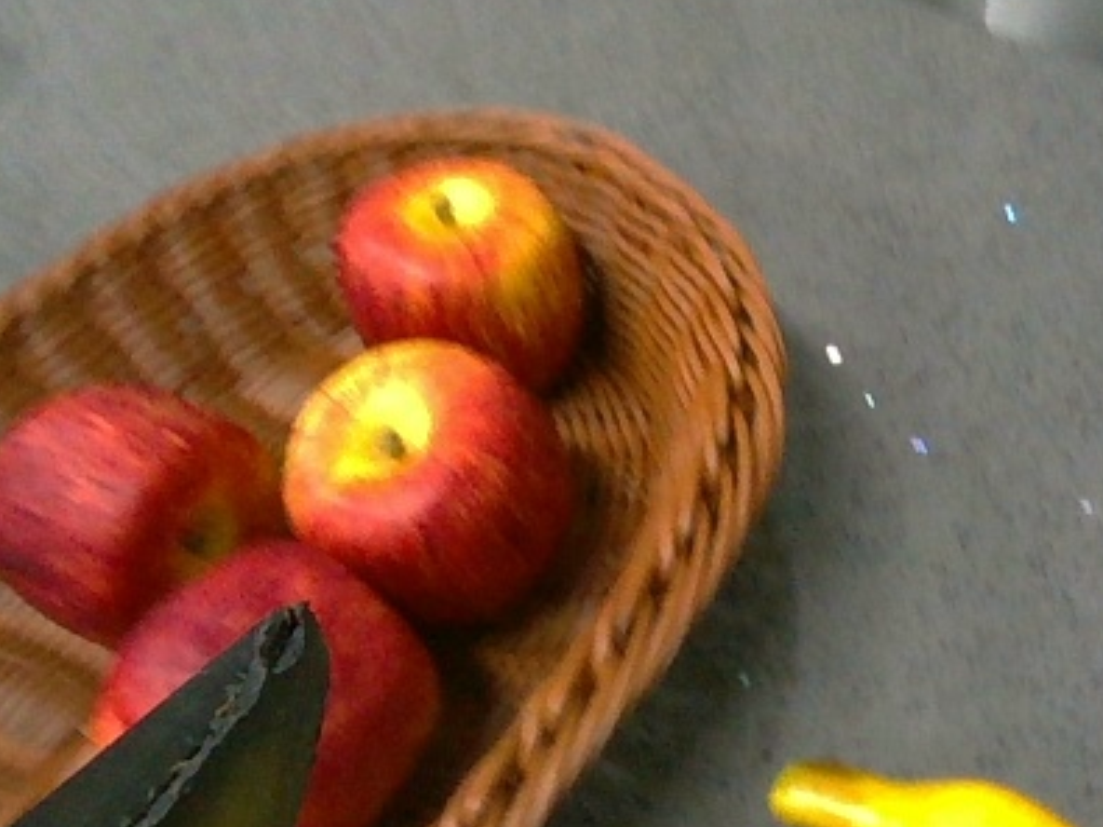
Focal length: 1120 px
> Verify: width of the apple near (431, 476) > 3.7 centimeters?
yep
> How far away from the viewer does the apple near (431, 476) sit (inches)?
It's roughly 10.1 inches from the lens.
